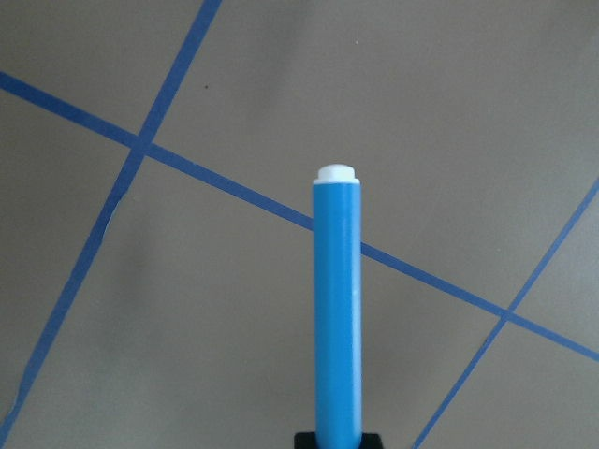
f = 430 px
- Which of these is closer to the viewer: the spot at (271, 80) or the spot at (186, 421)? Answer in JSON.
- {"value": "spot at (271, 80)"}
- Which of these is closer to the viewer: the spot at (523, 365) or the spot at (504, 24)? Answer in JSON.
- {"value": "spot at (504, 24)"}
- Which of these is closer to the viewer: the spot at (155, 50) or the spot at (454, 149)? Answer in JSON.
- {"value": "spot at (155, 50)"}
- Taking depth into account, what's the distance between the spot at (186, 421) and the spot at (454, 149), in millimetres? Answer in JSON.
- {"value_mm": 341}
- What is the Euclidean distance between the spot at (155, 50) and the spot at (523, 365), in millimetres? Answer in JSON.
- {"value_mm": 504}
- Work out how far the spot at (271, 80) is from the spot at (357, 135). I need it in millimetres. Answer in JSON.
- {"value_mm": 81}
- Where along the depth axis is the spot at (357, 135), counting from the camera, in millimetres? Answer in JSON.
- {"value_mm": 343}
